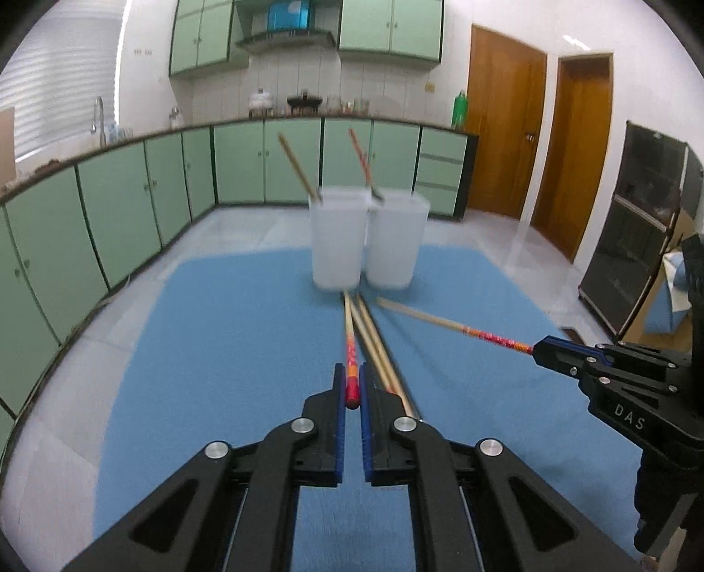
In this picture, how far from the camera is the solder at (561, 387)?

I can't see the solder here.

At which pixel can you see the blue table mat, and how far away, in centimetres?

(225, 353), 27.1 cm

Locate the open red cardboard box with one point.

The camera can't see the open red cardboard box from here.

